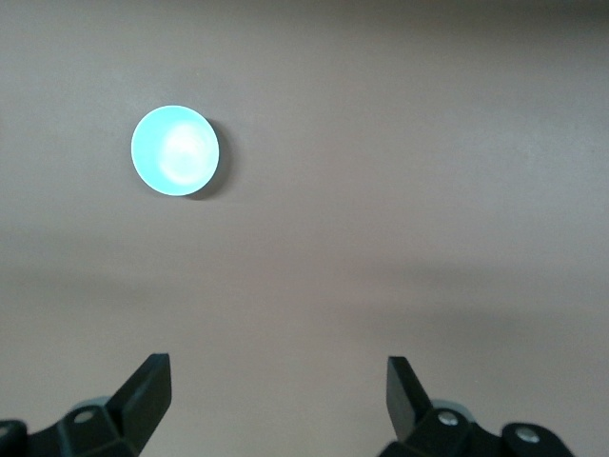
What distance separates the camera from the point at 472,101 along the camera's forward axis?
519 millimetres

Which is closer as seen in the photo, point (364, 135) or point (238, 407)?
point (364, 135)

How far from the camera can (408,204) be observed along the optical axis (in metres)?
0.54

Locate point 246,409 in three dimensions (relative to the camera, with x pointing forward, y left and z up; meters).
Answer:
(0.586, 0.096, -0.288)

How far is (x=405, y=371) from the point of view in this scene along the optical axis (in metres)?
0.13

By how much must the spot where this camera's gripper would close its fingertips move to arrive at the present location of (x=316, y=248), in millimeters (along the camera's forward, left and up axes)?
(387, -25, 33)

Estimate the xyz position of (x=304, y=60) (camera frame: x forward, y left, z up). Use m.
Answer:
(0.518, 0.003, 0.240)

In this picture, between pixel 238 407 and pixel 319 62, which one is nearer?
pixel 319 62

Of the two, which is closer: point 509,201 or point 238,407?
point 509,201

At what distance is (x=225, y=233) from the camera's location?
551 millimetres

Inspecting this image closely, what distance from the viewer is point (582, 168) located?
527 mm

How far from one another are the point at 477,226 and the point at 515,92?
0.20 meters

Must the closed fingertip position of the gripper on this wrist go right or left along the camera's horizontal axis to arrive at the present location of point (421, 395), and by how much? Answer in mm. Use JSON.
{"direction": "right", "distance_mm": 47}

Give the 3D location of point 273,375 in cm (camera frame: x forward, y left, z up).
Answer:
(57.7, 5.2, -22.9)

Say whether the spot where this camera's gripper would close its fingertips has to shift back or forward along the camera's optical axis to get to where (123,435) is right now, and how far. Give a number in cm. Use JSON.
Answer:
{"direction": "back", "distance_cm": 5.2}

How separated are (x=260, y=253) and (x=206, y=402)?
0.26 metres

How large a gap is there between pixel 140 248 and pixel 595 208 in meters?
0.68

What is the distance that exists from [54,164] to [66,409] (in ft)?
1.29

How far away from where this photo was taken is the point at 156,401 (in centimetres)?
13.5

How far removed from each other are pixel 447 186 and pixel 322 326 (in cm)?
28.0

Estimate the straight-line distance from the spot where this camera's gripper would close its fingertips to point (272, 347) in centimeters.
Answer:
42.7

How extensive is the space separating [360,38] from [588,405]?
65.2 cm

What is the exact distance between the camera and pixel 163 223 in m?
0.55

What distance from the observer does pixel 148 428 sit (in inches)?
5.06

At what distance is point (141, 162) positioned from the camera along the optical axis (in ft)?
1.66
